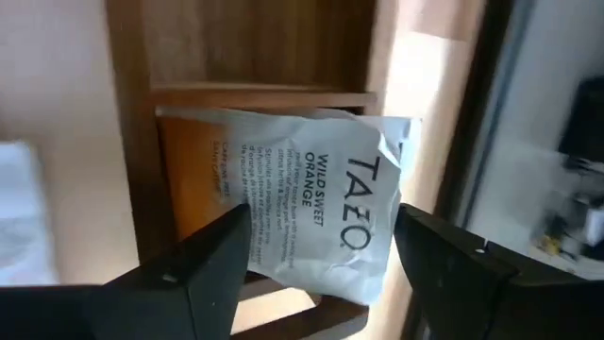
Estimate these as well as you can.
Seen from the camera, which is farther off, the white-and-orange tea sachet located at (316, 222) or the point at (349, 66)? The point at (349, 66)
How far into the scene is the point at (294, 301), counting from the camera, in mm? About 181 mm
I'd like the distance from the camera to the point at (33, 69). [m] About 0.097 m
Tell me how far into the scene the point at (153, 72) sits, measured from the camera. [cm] About 11.1 cm
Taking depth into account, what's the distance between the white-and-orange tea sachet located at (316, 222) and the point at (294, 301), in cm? About 10.3 cm
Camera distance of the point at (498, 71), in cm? About 17.2 cm
